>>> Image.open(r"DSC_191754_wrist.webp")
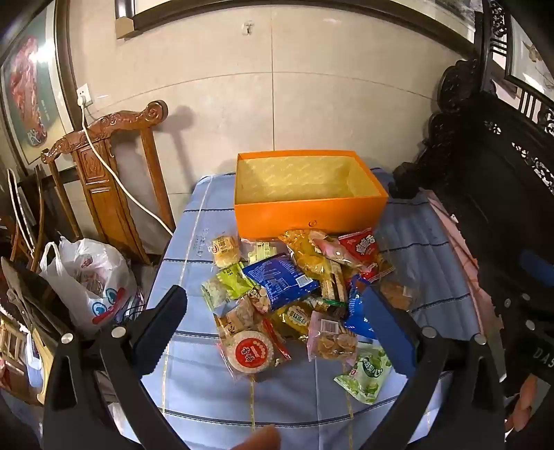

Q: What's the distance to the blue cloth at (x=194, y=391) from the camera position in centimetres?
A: 25.8
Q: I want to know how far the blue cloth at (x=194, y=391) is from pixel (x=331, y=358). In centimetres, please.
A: 23.3
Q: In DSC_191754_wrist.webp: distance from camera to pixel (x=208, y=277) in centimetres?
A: 41.6
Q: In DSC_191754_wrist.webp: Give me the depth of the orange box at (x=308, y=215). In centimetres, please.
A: 42.8
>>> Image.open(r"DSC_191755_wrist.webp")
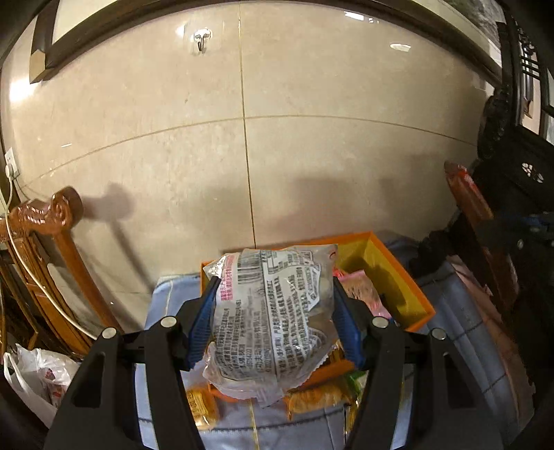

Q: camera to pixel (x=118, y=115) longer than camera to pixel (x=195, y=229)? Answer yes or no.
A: No
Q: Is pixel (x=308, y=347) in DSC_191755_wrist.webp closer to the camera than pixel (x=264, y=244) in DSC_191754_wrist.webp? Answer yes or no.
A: Yes
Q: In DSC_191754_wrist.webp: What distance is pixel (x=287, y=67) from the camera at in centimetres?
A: 42.0
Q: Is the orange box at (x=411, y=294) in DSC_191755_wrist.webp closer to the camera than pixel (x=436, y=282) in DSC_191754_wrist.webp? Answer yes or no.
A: Yes
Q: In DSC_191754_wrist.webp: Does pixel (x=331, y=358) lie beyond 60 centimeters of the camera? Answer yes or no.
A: No
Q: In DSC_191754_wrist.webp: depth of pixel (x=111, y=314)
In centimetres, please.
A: 48.2
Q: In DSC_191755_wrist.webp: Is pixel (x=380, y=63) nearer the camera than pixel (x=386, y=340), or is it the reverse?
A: pixel (x=386, y=340)
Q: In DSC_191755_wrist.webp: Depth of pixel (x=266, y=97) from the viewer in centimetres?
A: 26.7
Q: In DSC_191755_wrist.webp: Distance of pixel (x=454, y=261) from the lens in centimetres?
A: 42.6
